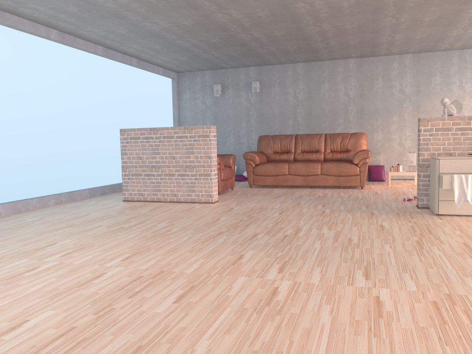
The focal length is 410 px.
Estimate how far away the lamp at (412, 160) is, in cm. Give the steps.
Edge pixels: (411, 152), (411, 171)
Actual size: about 34.1 cm
Apparent size = 171 - 152 = 19 px
Distance = focal length * actual size / apparent size = 410 * 34.1 / 19 = 735.8 cm
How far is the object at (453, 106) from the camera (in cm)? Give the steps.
Edge pixels: (441, 104), (462, 104)
Actual size: about 24.3 cm
Apparent size = 462 - 441 = 21 px
Distance = focal length * actual size / apparent size = 410 * 24.3 / 21 = 474.4 cm
